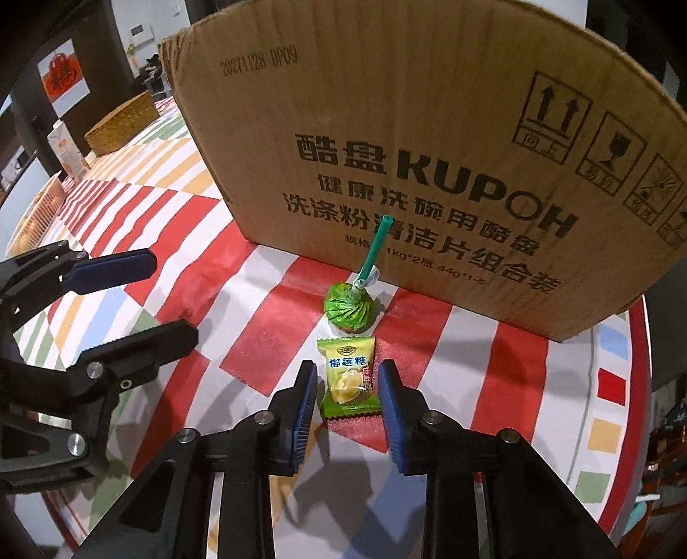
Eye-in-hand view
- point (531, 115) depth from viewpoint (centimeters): 4.3
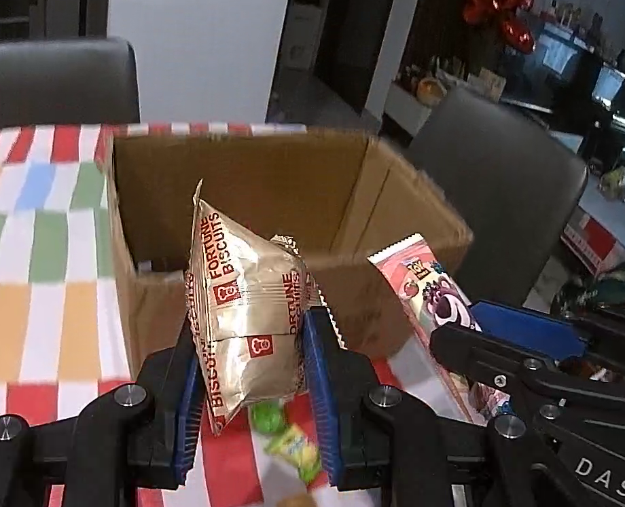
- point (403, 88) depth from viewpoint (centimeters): 240.7
